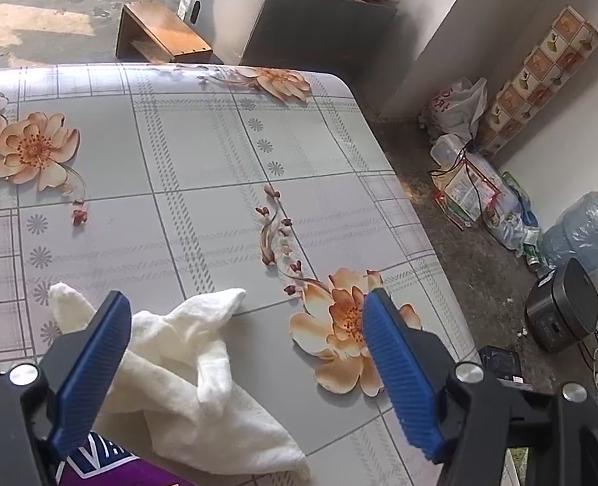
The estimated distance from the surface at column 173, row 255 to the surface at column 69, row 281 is 2.8 inches.
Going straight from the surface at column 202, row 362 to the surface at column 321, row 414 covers 3.6 inches.
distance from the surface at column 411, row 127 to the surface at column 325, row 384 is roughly 57.0 inches
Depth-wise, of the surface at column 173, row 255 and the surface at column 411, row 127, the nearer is the surface at column 173, row 255.
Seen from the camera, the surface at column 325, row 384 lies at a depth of 9.8 inches.
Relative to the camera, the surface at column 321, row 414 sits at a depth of 9.4 inches.
